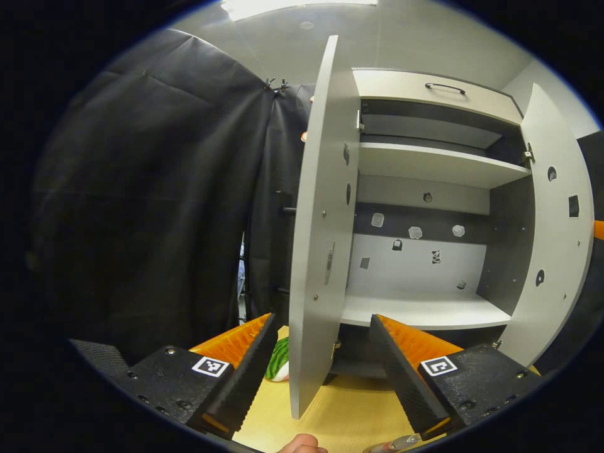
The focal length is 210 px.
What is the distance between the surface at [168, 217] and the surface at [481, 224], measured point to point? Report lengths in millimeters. 941
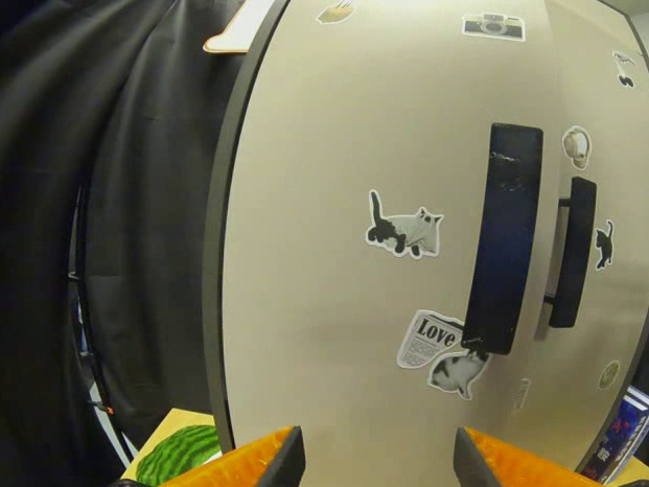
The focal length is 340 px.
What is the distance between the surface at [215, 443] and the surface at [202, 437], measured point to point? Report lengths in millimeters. 27
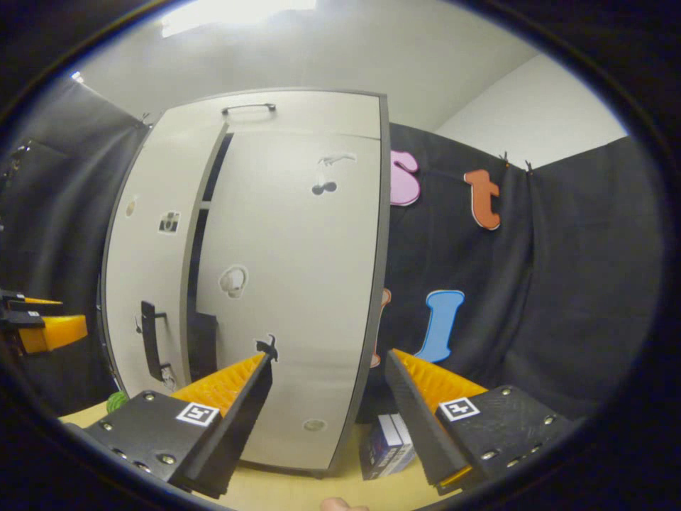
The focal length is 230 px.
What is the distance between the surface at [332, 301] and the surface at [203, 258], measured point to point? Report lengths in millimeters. 202
